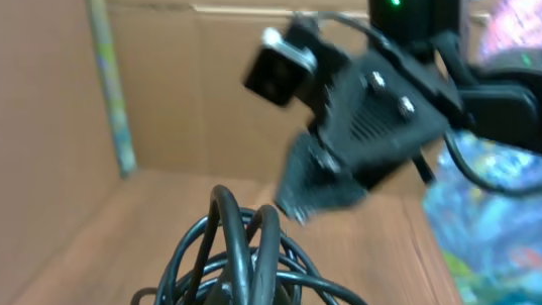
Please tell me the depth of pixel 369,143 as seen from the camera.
About 16.4 cm.

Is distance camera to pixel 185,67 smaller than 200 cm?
Yes.

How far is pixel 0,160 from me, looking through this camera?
I'd say 50.9 cm.

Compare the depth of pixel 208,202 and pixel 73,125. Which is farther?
I'd go with pixel 208,202.

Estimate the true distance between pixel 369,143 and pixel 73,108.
About 69.9 cm apart.

